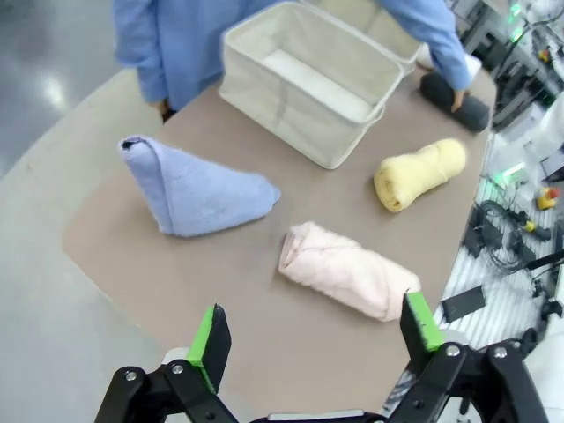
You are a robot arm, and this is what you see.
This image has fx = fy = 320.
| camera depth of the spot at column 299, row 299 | 48.2 centimetres |
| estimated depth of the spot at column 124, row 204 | 47.3 centimetres |
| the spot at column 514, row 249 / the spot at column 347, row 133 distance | 72.9 centimetres |
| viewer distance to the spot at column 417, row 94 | 72.2 centimetres |
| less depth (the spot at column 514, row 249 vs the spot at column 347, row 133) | the spot at column 347, row 133 |
